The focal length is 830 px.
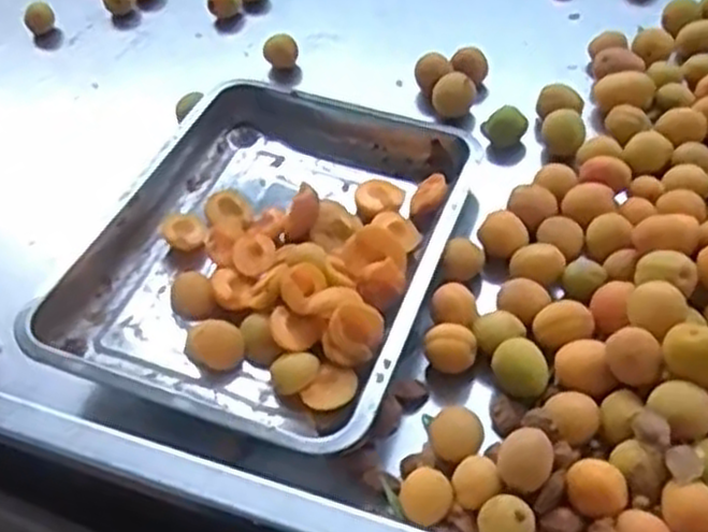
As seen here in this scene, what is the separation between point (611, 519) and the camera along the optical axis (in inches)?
19.45

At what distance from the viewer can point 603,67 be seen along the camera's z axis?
785 millimetres

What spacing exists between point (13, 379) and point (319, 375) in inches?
9.75

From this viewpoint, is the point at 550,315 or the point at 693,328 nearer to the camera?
the point at 693,328

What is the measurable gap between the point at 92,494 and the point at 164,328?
15.6 centimetres

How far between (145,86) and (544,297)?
0.517 meters

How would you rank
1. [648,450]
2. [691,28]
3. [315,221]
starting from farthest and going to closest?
[691,28] → [315,221] → [648,450]

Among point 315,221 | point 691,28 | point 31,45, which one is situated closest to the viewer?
point 315,221

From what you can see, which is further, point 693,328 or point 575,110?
point 575,110

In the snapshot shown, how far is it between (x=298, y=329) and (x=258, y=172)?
20.2cm

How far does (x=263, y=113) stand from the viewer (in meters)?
0.768

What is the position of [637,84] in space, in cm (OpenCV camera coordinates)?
(25.9, -16.6, 76.1)

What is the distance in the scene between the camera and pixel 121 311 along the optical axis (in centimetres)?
63.7

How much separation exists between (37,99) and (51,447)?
0.505m

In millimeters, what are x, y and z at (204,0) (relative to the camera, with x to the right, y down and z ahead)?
(-178, -317, 979)

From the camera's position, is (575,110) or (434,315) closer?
(434,315)

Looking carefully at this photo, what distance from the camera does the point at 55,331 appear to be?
0.604 metres

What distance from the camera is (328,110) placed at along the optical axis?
0.750 m

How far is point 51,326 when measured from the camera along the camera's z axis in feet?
1.972

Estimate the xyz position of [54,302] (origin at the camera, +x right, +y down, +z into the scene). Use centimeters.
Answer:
(-22.0, 2.7, 60.5)

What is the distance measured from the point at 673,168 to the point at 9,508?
2.038 ft

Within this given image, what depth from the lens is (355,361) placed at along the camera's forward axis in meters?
0.584

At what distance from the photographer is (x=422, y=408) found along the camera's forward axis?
0.580 meters
